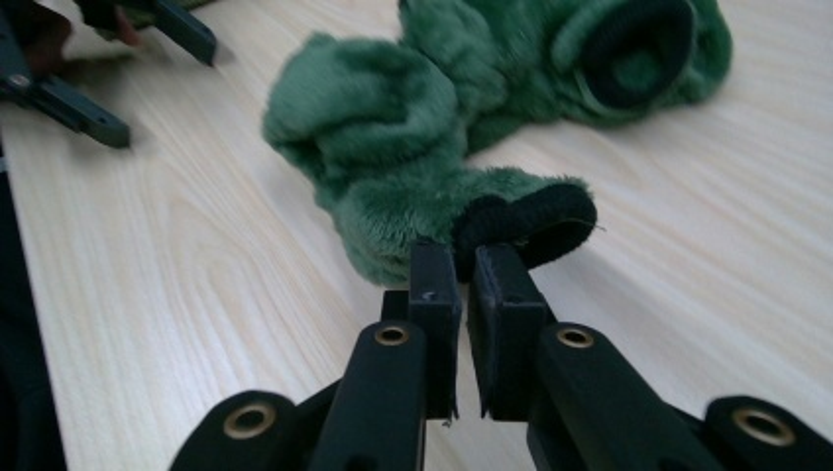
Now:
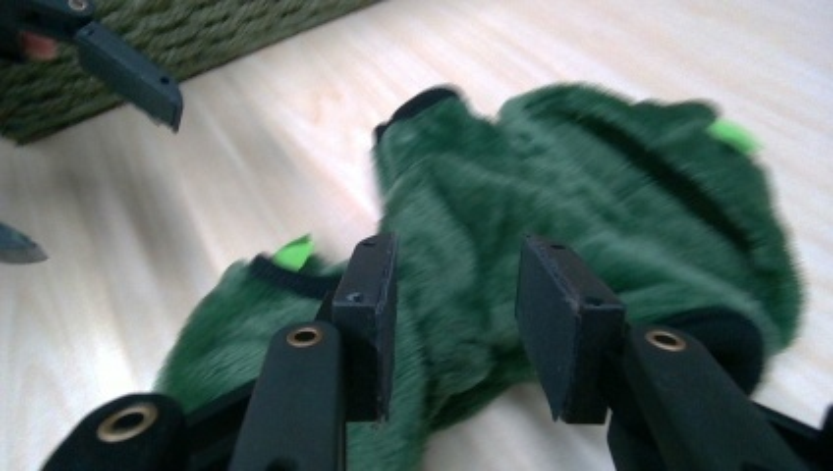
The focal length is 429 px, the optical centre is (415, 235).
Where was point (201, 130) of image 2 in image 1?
[258, 21]
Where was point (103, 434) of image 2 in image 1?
on the gripper
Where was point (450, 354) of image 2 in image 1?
[473, 75]
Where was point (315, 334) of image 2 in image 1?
on the gripper
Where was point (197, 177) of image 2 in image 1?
[259, 47]
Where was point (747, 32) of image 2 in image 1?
out of view
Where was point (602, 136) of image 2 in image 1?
out of view
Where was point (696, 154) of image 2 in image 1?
out of view
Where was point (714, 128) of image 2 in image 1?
out of view
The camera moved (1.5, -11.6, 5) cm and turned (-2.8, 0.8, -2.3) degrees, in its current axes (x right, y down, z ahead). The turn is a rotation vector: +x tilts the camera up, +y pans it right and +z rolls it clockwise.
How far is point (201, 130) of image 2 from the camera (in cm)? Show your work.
In image 1: (258, 21)
Lens distortion: small
With the camera's turn undone = (258, 21) rotated by (2.8, -0.8, 2.3) degrees = (256, -14)
Shift in y = -14 - 130 = -144 px
Pixels from centre = -14 - 235 = -249 px
Depth = (focal length * move down - pixels from centre * move ahead) / shift = (429 * (-11.6) - (-249) * 5) / (-144) = (-4976.4 - (-1245)) / (-144) = -3731.4 / (-144) = 25.9 cm
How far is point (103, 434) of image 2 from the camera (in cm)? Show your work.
In image 1: it moves with the camera, so can't triangulate
Depth by eye: about 5.1 cm
